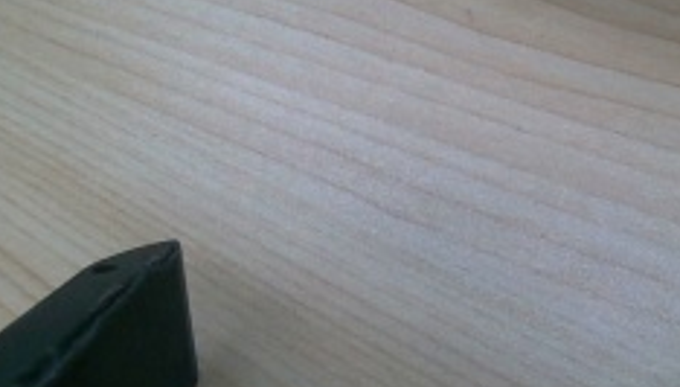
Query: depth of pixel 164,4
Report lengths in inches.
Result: 5.5 in
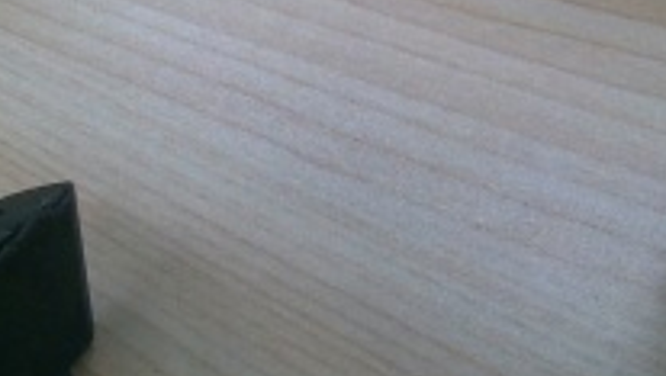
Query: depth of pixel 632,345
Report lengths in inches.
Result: 3.8 in
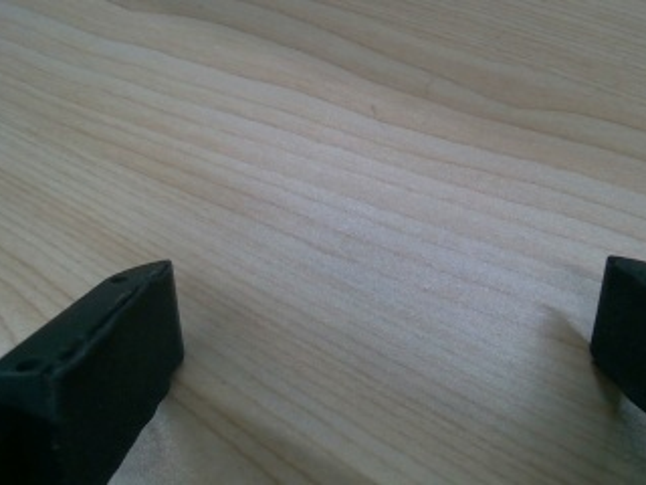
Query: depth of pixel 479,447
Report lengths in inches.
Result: 3.4 in
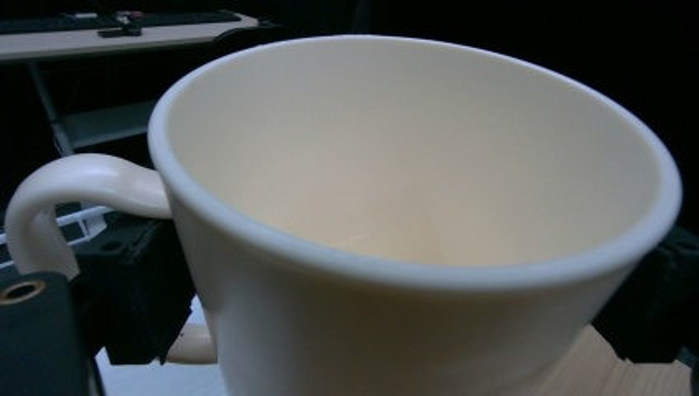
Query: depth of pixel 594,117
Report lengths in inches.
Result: 3.3 in
